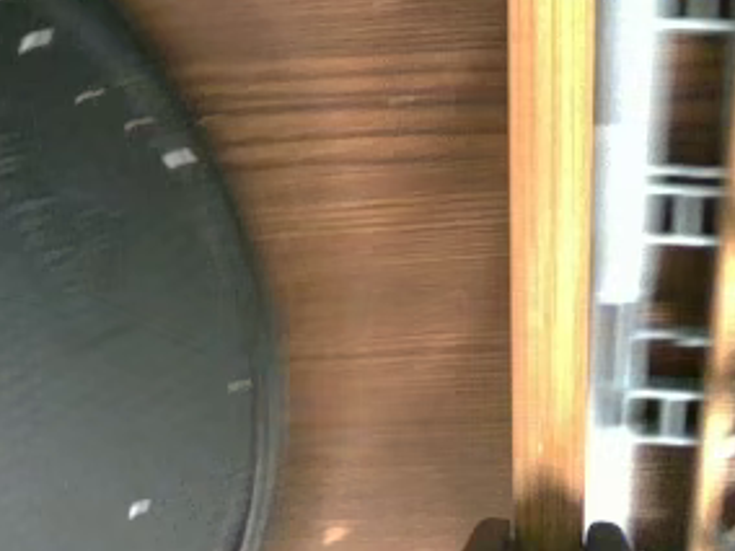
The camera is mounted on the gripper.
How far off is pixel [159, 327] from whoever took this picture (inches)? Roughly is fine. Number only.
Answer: 13
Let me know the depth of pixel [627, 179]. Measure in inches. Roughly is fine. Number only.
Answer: 7
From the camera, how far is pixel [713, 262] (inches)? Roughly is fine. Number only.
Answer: 10
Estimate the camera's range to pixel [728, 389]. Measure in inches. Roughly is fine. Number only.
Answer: 10
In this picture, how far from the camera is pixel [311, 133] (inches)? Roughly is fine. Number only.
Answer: 12
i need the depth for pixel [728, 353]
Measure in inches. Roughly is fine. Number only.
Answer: 10
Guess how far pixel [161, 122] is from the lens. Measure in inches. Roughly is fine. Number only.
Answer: 12
